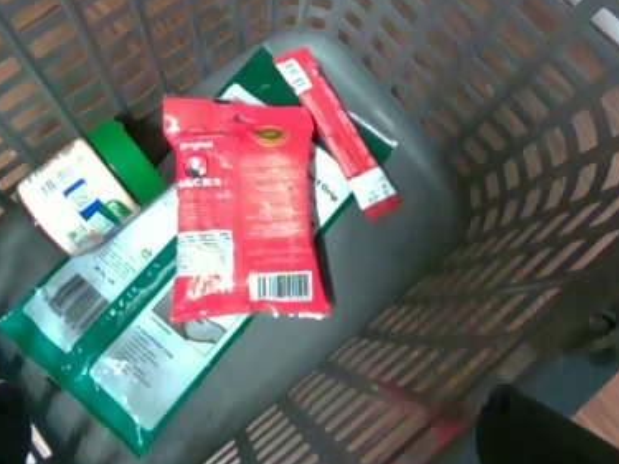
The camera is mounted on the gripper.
If each half of the frame held a separate inventory, which half's inventory, left or right, would contain the basket at <540, 50>? right
Which way does the basket at <540, 50> travel if it's shoved outward, away from the photo's middle, right or left? right
